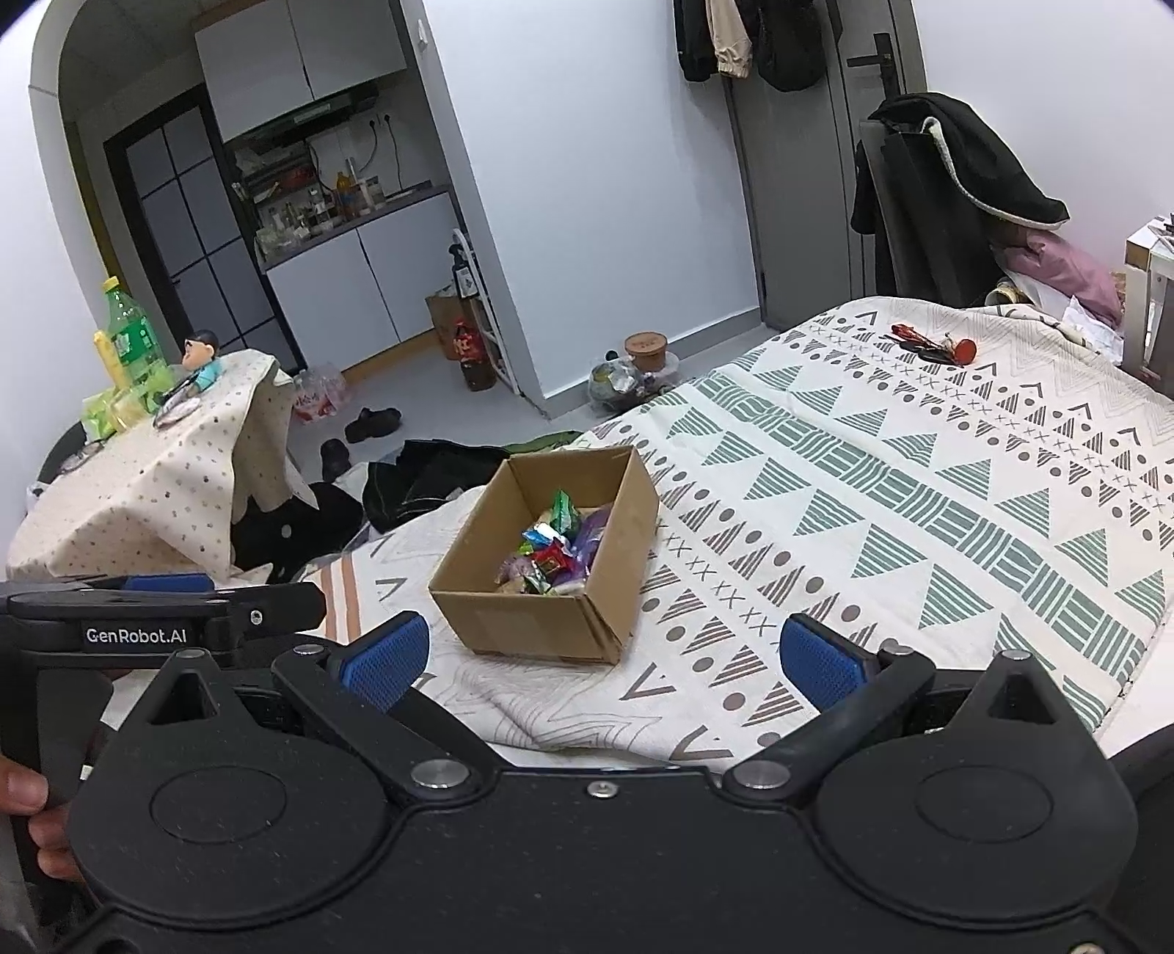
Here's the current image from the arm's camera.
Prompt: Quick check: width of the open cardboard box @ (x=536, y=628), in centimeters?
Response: Maybe 18.5 centimeters.

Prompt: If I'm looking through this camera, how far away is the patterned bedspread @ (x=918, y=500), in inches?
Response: Depth: 19.6 inches.

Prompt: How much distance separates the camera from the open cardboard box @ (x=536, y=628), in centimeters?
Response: The open cardboard box @ (x=536, y=628) sits about 43.6 centimeters away.

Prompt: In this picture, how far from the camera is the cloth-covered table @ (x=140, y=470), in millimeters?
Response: Roughly 466 millimeters from the viewpoint.

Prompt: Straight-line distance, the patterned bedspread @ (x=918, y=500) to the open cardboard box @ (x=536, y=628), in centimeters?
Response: It's about 39.7 centimeters.

